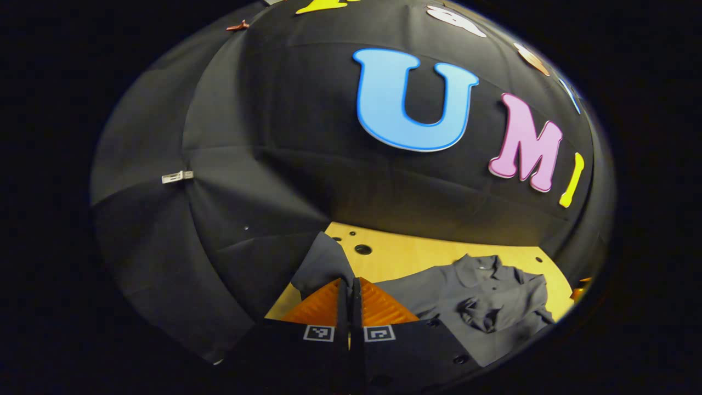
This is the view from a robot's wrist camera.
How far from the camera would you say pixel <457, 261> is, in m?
0.461
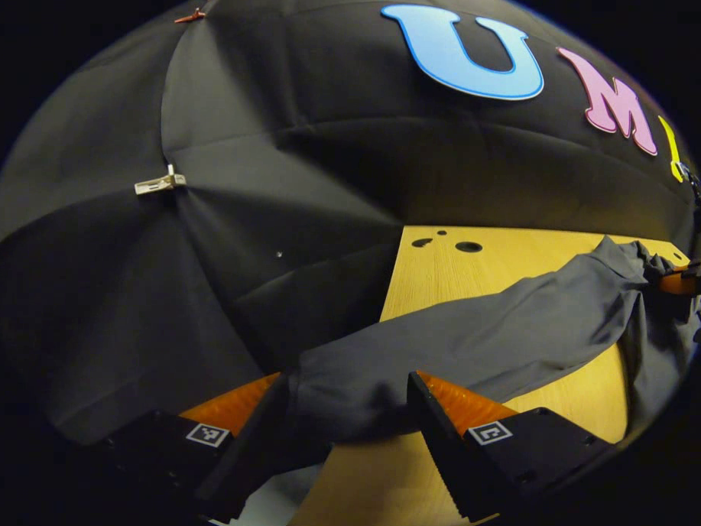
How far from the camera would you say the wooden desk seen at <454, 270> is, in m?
0.382
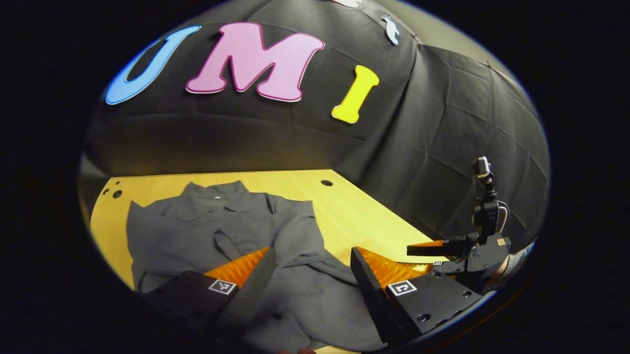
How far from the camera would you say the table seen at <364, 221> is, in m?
0.466
